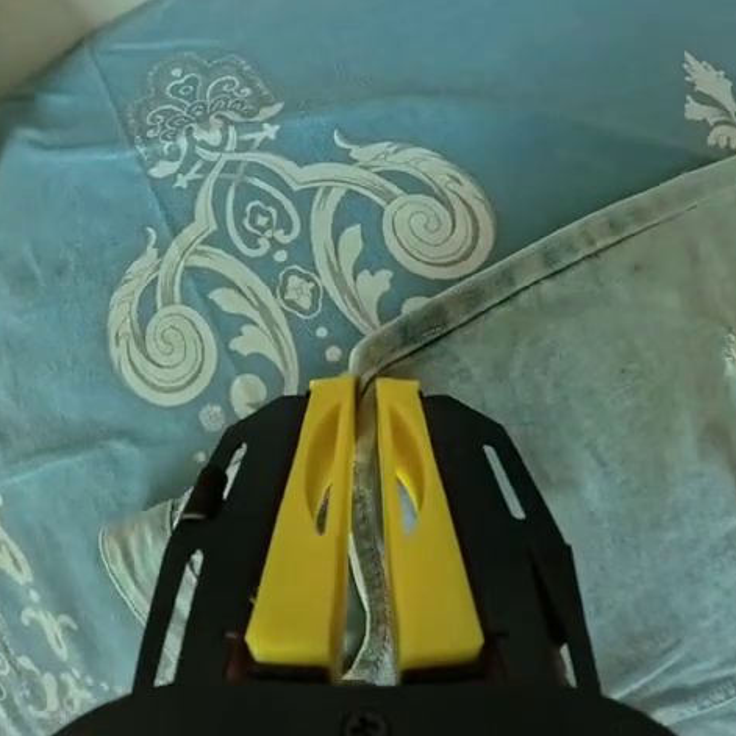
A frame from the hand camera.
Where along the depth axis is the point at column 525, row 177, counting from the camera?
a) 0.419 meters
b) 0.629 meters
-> a) 0.419 meters
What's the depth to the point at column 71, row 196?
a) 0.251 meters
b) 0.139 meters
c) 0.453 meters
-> c) 0.453 meters
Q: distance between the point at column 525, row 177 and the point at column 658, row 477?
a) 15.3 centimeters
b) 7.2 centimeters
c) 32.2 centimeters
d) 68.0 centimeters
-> c) 32.2 centimeters
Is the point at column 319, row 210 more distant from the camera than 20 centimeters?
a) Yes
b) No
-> a) Yes
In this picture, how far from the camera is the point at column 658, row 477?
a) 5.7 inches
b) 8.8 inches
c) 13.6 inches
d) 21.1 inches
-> c) 13.6 inches
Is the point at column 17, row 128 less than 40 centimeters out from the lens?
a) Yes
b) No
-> b) No
